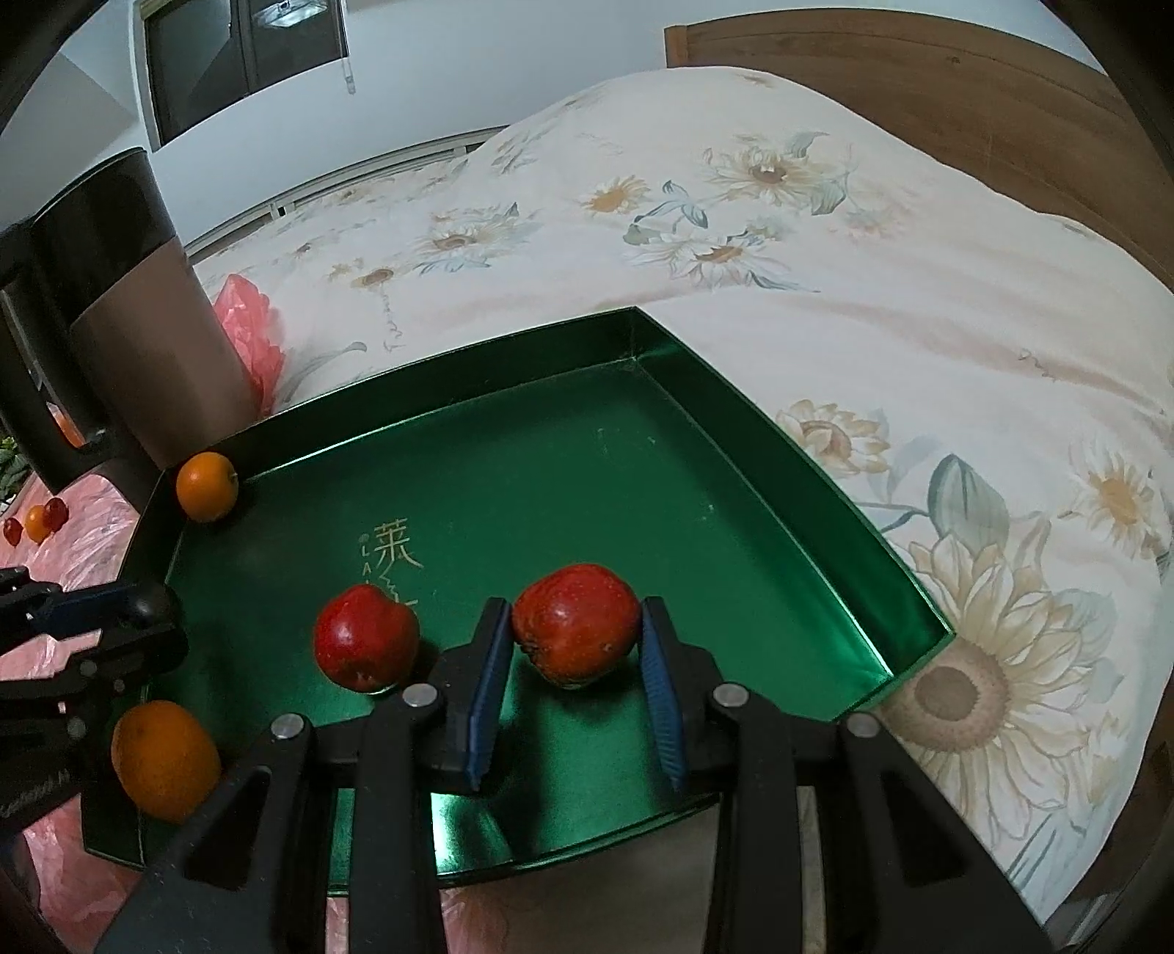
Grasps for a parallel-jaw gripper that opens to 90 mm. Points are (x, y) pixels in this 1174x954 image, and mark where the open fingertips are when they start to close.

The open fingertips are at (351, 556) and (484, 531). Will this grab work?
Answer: No

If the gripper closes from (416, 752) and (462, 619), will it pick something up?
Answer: No

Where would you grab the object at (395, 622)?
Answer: [[327, 716], [438, 595]]

